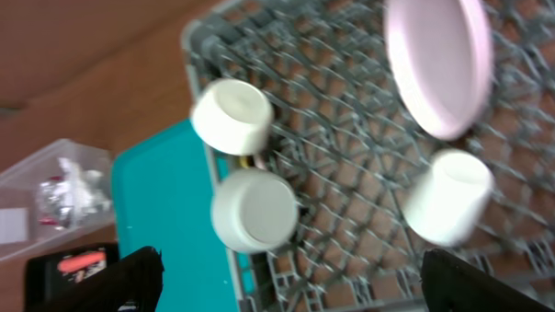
How far off is the grey rack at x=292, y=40 from whoever took this picture? Answer in centimeters. Answer in a sentence. It's about 48.6 cm away.
Up or down, going by the wrist camera, to point the end effector at the grey rack? Answer in a sentence. Go up to aim at the grey rack.
